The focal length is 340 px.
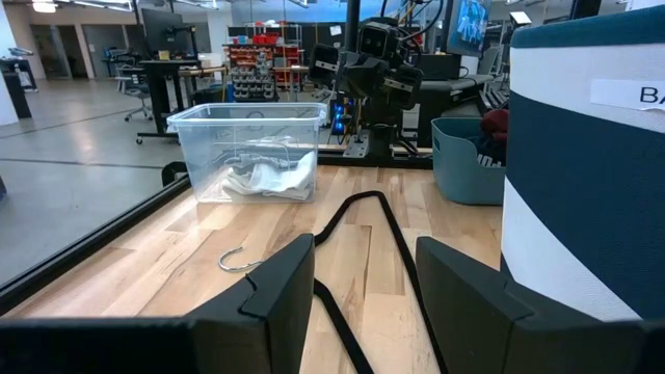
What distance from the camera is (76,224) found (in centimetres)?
231.4

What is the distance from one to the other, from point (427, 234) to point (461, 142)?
21.2 centimetres

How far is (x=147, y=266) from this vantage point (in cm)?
44.4

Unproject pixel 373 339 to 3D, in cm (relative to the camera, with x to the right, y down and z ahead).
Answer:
(3.9, 15.3, 34.6)

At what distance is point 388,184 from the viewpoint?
0.770 meters

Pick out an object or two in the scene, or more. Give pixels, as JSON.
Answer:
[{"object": "thin black wire hanger", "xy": [393, 222]}]

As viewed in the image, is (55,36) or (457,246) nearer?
(457,246)

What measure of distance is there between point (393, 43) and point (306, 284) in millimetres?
518

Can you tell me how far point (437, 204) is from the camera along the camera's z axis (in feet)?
2.212

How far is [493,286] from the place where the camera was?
7.1 cm

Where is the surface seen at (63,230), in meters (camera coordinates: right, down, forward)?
(-1.831, 0.267, 2.244)

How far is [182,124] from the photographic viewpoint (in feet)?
1.811

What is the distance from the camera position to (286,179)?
0.633 metres

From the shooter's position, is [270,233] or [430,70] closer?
[270,233]

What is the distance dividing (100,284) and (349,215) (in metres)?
0.384

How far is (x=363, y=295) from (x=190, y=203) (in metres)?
0.398

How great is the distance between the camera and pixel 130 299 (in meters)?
0.382
